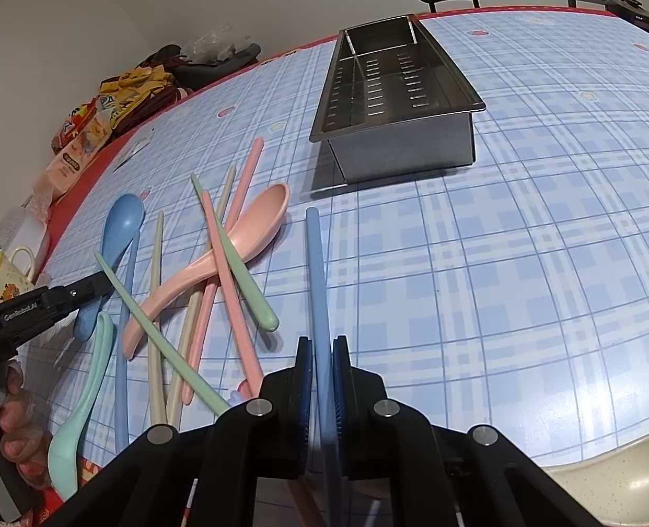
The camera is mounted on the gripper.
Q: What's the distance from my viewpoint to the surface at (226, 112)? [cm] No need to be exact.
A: That's 38 centimetres.
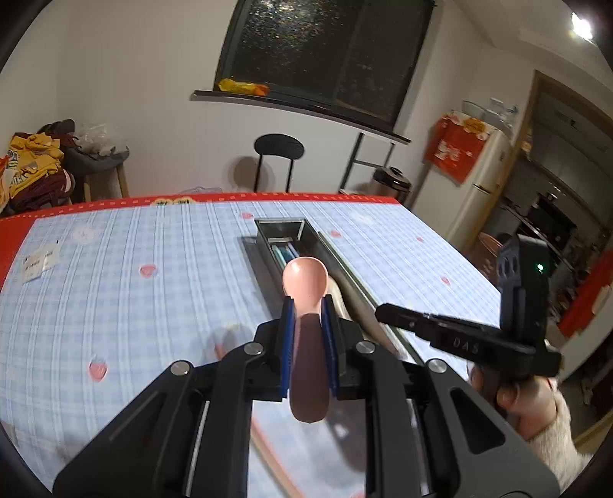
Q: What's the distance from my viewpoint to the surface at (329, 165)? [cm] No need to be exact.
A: That's 147 centimetres.
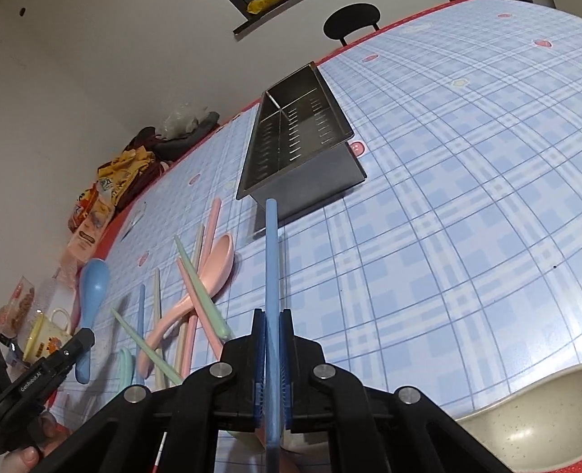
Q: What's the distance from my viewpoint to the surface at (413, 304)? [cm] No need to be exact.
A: That's 12 centimetres.
